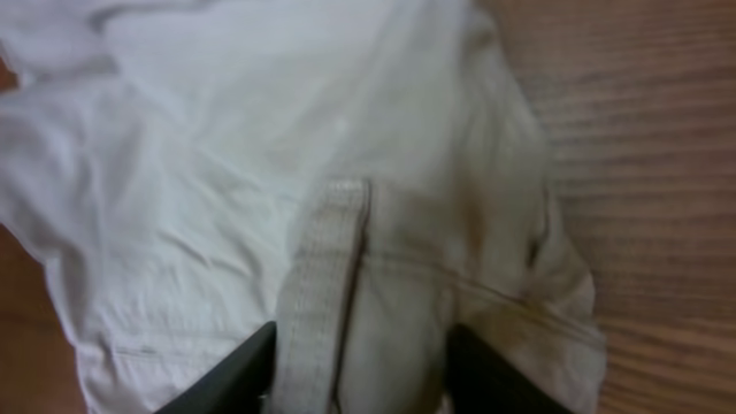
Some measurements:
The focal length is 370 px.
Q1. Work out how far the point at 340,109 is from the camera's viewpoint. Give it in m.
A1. 0.217 m

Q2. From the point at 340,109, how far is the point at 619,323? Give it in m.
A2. 0.183 m

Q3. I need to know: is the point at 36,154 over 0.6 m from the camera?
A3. No

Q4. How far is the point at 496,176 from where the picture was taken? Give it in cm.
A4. 18.8 cm

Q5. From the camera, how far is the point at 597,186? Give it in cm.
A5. 18.6 cm

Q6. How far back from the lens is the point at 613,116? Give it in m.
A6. 0.184 m

